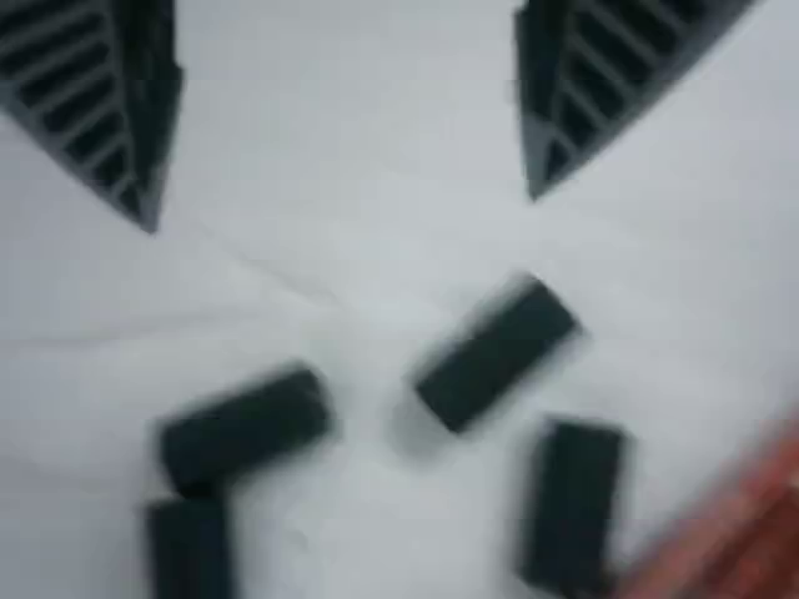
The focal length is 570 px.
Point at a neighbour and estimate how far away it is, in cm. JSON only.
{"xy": [568, 498], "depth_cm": 20.4}
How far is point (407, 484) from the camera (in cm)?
25.4
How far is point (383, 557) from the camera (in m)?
0.26
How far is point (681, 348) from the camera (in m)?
0.23
